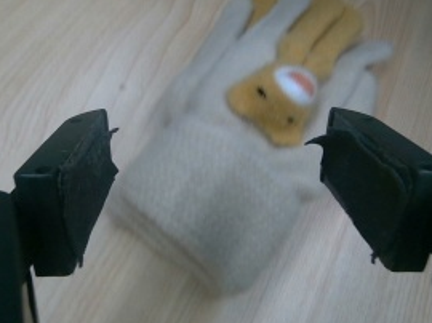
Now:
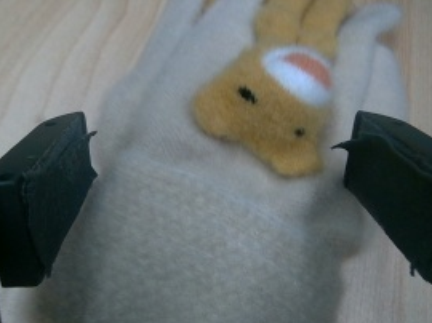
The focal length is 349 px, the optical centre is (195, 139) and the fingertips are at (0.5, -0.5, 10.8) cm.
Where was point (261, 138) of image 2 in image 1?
[266, 120]
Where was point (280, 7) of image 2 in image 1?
[298, 36]
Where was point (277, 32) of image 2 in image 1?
[291, 55]
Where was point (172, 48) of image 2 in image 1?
[220, 54]
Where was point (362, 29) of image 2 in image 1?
[356, 59]
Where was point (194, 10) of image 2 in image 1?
[239, 27]
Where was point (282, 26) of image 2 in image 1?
[295, 50]
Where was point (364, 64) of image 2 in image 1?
[349, 85]
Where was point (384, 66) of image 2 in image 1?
[365, 88]
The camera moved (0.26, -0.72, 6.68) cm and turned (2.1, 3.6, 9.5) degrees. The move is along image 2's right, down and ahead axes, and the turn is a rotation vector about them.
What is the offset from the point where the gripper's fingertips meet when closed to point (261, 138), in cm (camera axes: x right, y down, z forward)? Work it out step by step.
Match in image 1: (266, 120)
Lens distortion: small
Without the rotation = (266, 120) rotated by (-2.1, -3.6, -9.5) degrees = (240, 123)
Disparity in x = 240 − 261 = -21 px
Pixels from centre = 240 − 195 = 45 px
Depth = (focal length × move right − pixels from centre × move ahead) ÷ disparity = (349 × 0.26 − 45 × 6.68) ÷ (-21) = (90.74 − 300.6) ÷ (-21) = -209.86 ÷ (-21) = 10.0 cm
Right of the camera = (x − centre x) × depth ÷ focal length = (261 − 195) × 10.0 ÷ 349 = 1.9 cm
Down from the camera = (y − centre y) × depth ÷ focal length = (138 − 139) × 10.0 ÷ 349 = 0.0 cm
Offset = (right, down, depth) − fingertips = (1.9, 0.0, 10.0) − (0.5, -0.5, 10.8) = (1.4, 0.5, -0.8) cm
Between the fingers? yes
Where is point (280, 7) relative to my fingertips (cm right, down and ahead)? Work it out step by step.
Match in image 1: (298, 36)
Lens distortion: small
Without the rotation = (298, 36) rotated by (-2.1, -3.6, -9.5) degrees = (257, 38)
Disparity in y = 38 − 7 = 31 px
Pixels from centre = 38 − 139 = -101 px
Depth = (focal length × move down − pixels from centre × move ahead) ÷ disparity = (349 × (-0.72) − (-101) × 6.68) ÷ 31 = (-251.28 − (-674.68)) ÷ 31 = 423.4 ÷ 31 = 13.7 cm
Right of the camera = (x − centre x) × depth ÷ focal length = (280 − 195) × 13.7 ÷ 349 = 3.3 cm
Down from the camera = (y − centre y) × depth ÷ focal length = (7 − 139) × 13.7 ÷ 349 = -5.2 cm
Offset = (right, down, depth) − fingertips = (3.3, -5.2, 13.7) − (0.5, -0.5, 10.8) = (2.8, -4.7, 2.9) cm
Between the fingers? no
